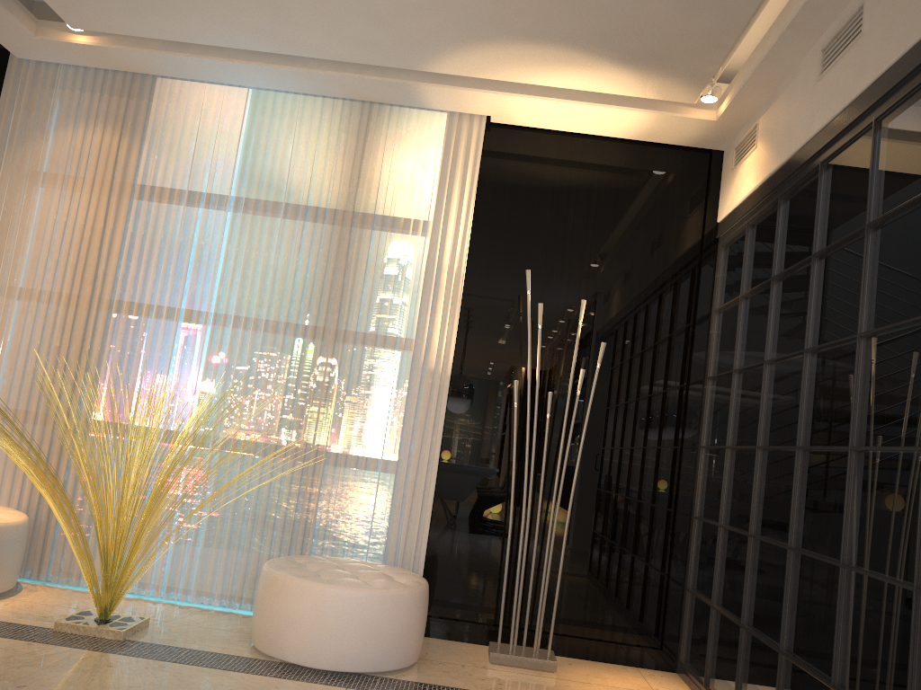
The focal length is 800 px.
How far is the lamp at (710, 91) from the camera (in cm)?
370.3
